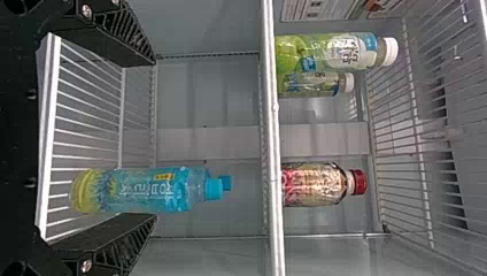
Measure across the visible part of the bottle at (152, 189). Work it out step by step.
Physical span ≈ 25.7 cm
Endpoints: (71, 189), (230, 189)
Span in the image = 230 − 71 = 159 px
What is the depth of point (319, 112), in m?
0.668
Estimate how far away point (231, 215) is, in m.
0.635
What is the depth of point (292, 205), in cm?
36.4
